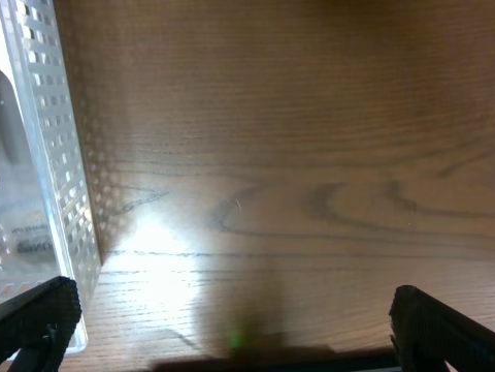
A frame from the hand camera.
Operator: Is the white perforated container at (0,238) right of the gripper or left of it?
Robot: The white perforated container? left.
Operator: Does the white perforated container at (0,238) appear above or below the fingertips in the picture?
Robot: In the picture, the white perforated container at (0,238) is above the fingertips.
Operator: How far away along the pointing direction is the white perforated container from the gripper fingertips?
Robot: Estimated 0.174m.
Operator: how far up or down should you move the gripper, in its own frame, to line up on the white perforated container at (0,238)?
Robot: You'd move 0.094m down.
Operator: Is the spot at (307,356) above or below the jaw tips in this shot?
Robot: In the shot, the spot at (307,356) is below the jaw tips.
